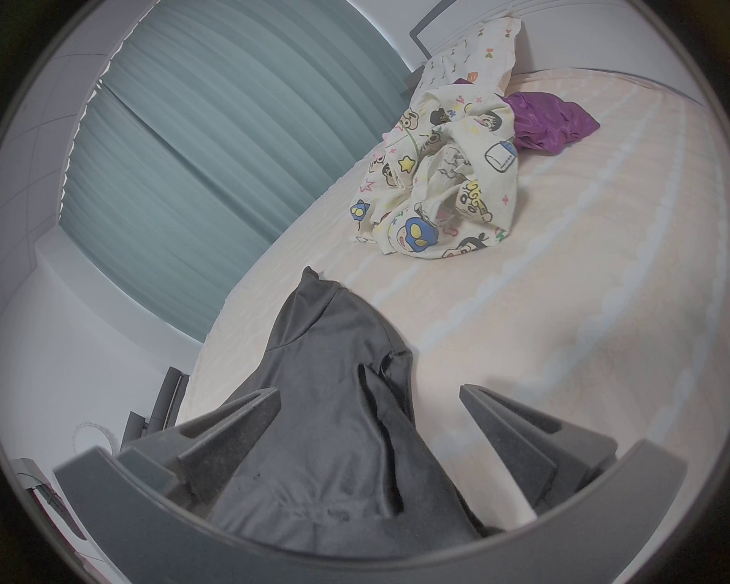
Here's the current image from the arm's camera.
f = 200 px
distance from camera to pixel <261, 153> in cm? Number only. -> 107.3
Find out if pixel <208, 326> is farther than 100 centimetres from the camera -> Yes
Say the depth of pixel <472, 397>. Give it in cm. Number only. -> 7.7
As seen in the photo, which lies farther from the camera: pixel <456, 442> or pixel <238, 242>? -> pixel <238, 242>
How far is pixel <242, 269> beyond pixel <505, 178> as seen from the camera in cm? Number only. -> 142.2
Say how far pixel <472, 397> is from pixel <261, 153>. Give it in cm. Number only. -> 159.4
Distance between pixel <208, 326> and pixel <242, 269> please
Give it in cm. Number only. -> 94.9
